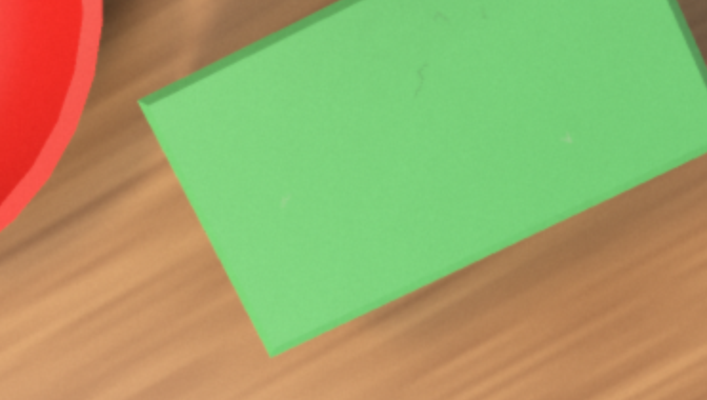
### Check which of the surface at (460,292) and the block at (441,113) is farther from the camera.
the surface at (460,292)

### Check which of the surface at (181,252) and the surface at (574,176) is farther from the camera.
the surface at (181,252)

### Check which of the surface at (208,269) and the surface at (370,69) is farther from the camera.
the surface at (208,269)

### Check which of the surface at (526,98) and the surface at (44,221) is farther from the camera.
the surface at (44,221)

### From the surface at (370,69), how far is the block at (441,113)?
1.1 centimetres

